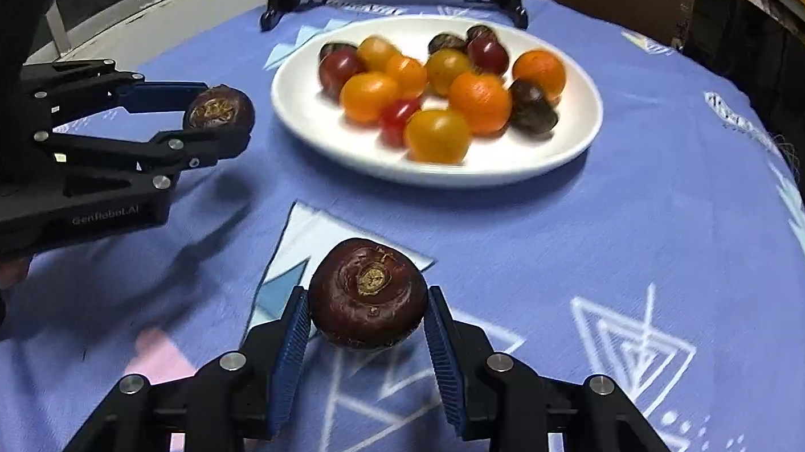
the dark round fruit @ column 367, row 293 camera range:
11.2 cm.
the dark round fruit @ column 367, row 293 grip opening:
4.0 cm.
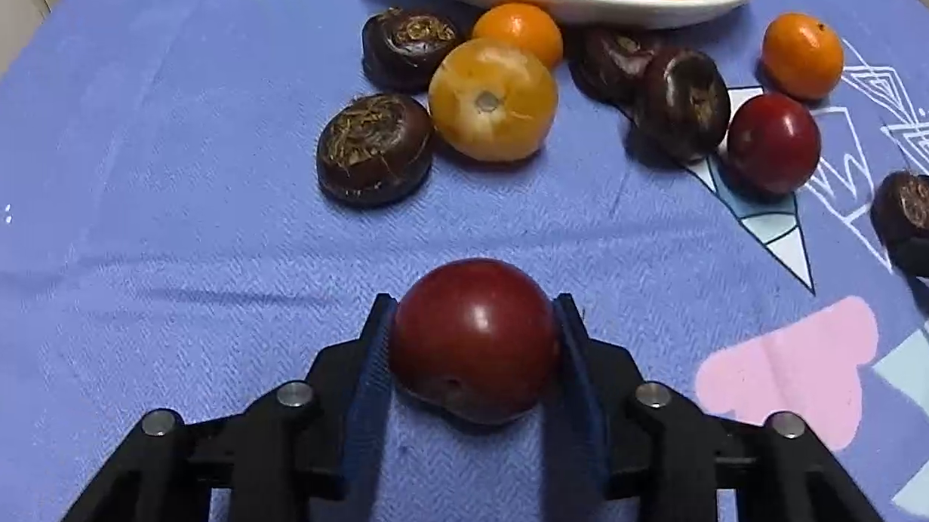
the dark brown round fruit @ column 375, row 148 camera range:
14.1 cm.
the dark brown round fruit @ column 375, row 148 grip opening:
3.7 cm.
